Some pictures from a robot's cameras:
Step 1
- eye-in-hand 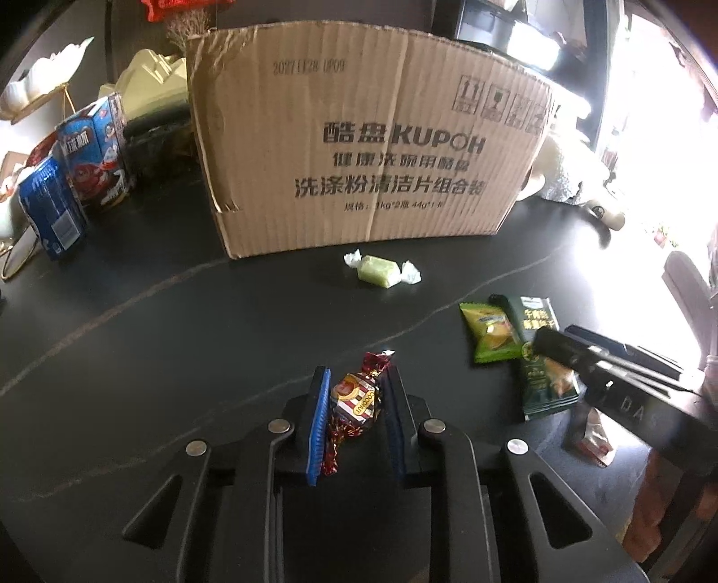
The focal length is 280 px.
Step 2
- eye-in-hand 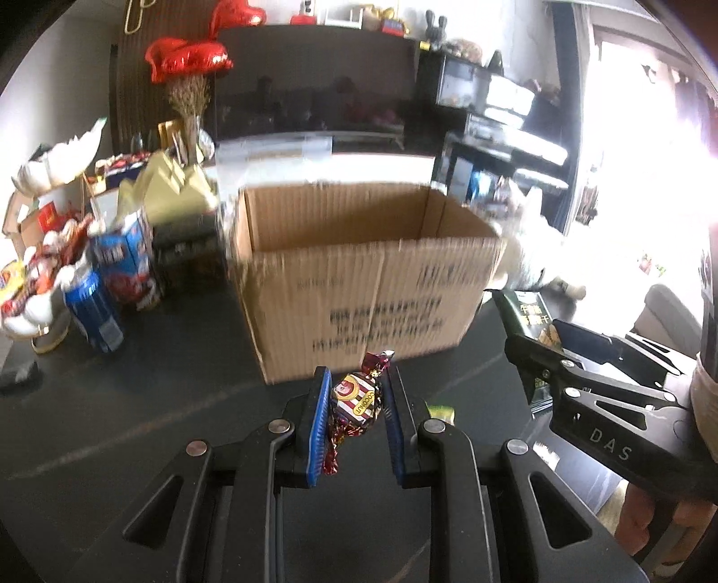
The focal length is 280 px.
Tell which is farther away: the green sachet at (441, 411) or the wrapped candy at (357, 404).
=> green sachet
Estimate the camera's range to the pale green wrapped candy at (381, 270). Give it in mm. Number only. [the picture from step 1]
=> 175
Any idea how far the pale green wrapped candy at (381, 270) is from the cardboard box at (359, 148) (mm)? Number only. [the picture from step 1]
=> 77
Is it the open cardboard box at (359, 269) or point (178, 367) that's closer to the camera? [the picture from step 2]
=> open cardboard box at (359, 269)
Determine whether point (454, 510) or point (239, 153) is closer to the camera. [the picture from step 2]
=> point (454, 510)
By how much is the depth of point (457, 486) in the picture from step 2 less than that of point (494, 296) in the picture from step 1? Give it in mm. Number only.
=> 131
